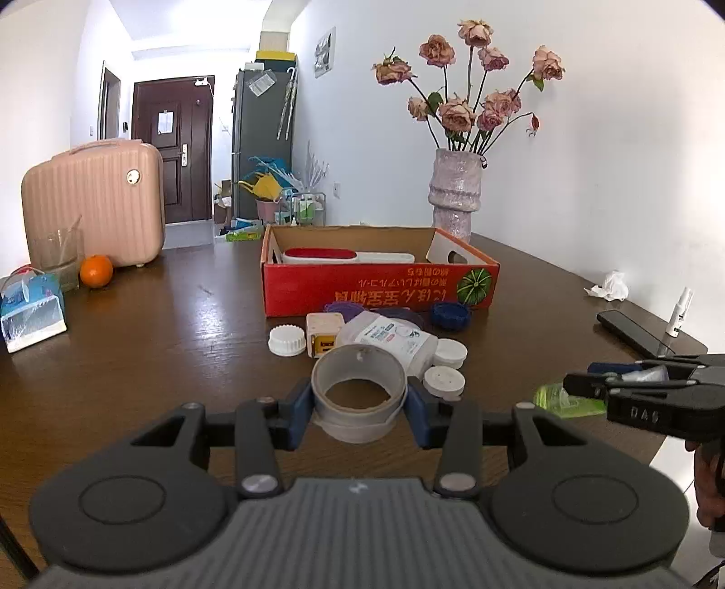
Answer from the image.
What distance separates the pink suitcase located at (95,200) from the red cardboard box located at (381,290)? Answer: 20.9 inches.
depth of the pink suitcase located at (95,200) Answer: 17.7 inches.
Hey, which is nearer the camera, the spot at (478,418) or the small cream cube located at (324,333)? Answer: The spot at (478,418).
Give me the direct distance from the small cream cube located at (324,333) to the spot at (305,137). Answer: 106.4 inches.
Estimate depth: the red cardboard box located at (381,290). Answer: 17.2 inches.
How far apart are the spot at (328,365) and the spot at (171,383) in real space, point to point? Answer: 8.5 inches.
